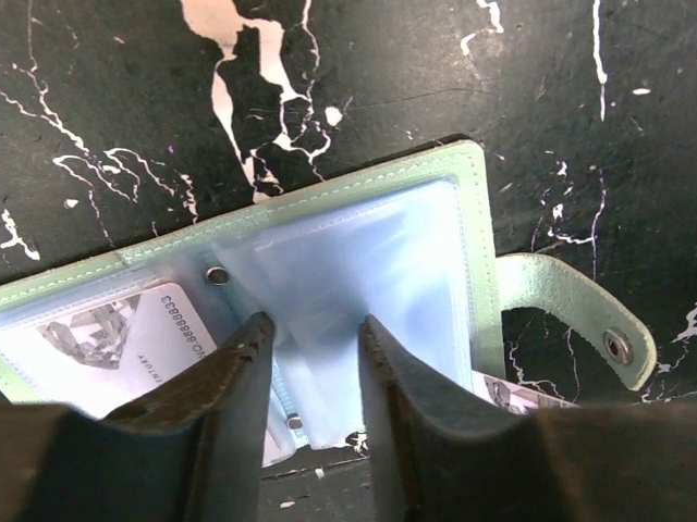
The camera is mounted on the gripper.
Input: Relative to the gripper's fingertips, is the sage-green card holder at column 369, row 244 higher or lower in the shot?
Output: Higher.
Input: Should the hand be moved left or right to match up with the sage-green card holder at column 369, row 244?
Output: Right.
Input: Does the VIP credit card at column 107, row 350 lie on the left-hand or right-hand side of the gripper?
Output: Left.
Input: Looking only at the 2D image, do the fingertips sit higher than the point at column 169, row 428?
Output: Yes.
